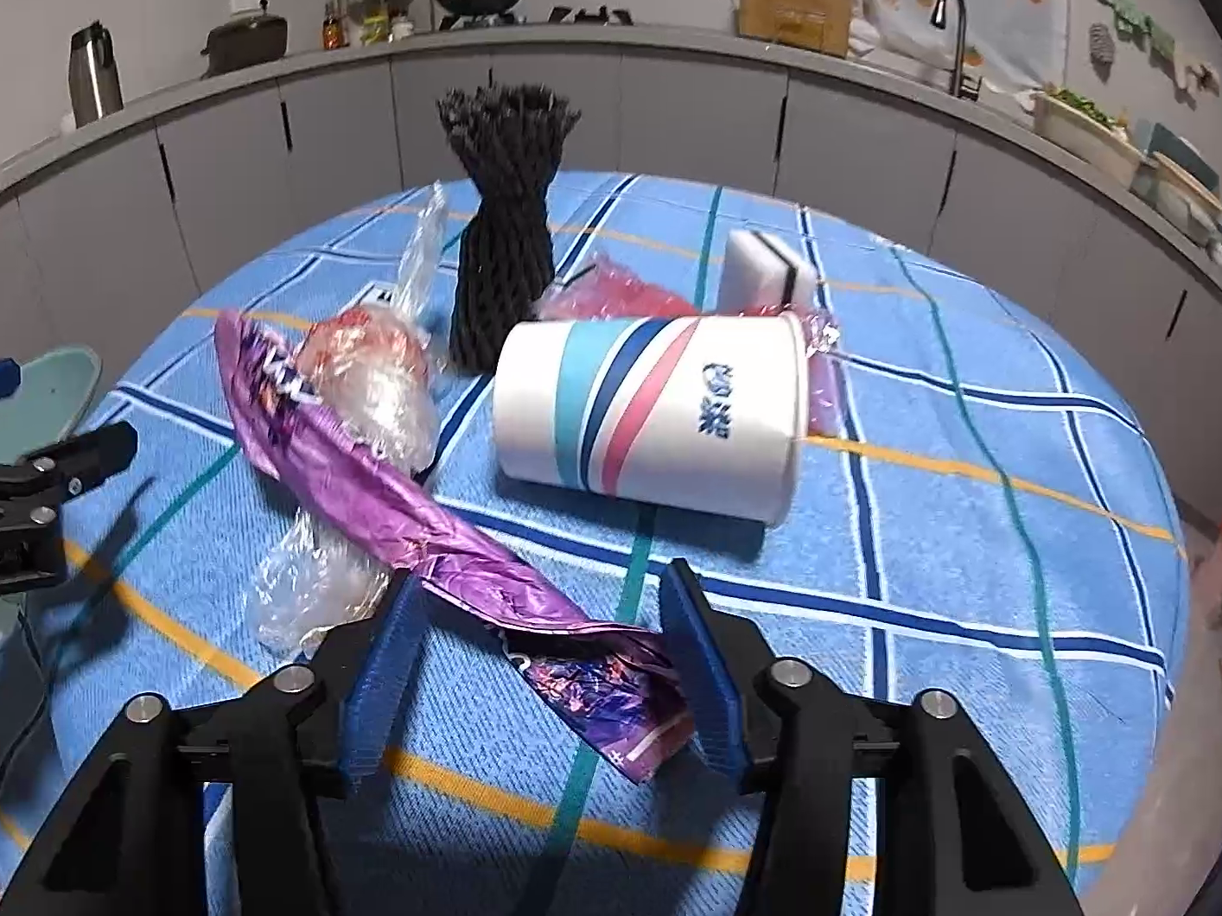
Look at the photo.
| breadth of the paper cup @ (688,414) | 5.2 centimetres |
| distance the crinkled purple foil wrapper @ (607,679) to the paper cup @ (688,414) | 7.0 centimetres |
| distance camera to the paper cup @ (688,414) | 13.3 centimetres |
